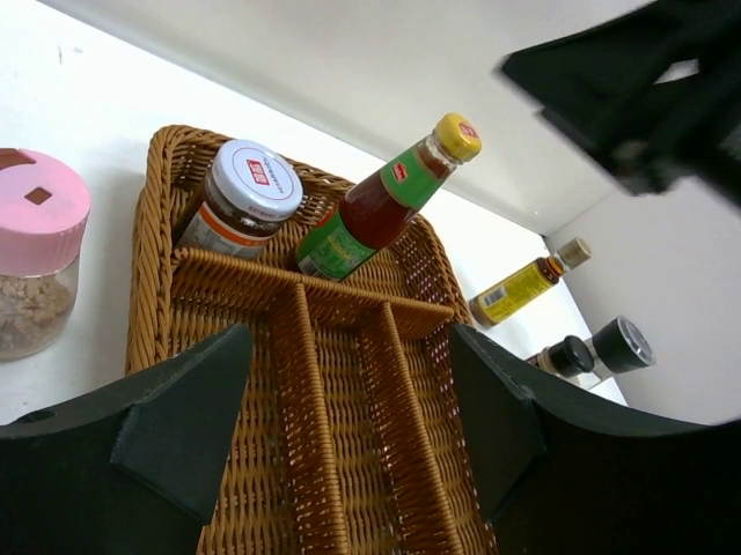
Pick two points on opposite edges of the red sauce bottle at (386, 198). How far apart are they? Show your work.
Real size ≈ 4.4 cm
Endpoints: (366, 178), (409, 221)
Size in the image = √((409 − 366)² + (221 − 178)²) = 61 px
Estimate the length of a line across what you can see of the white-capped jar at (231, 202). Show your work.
Real size ≈ 5.5 cm
Endpoints: (203, 186), (278, 229)
Size in the image = √((278 − 203)² + (229 − 186)²) = 86 px
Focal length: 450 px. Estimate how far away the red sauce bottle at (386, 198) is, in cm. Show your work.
Distance from the camera = focal length × real size / size in the image = 450 × 4.4 / 61 = 32.5 cm
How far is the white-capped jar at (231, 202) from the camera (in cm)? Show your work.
Distance from the camera = focal length × real size / size in the image = 450 × 5.5 / 86 = 28.8 cm
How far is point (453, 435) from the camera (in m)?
0.409
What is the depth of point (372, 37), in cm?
52.4
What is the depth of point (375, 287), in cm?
46.0
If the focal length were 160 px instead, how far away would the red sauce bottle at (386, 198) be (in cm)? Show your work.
Distance from the camera = focal length × real size / size in the image = 160 × 4.4 / 61 = 11.5 cm
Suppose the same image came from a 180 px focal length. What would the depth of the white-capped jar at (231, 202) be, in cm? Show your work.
Distance from the camera = focal length × real size / size in the image = 180 × 5.5 / 86 = 11.5 cm
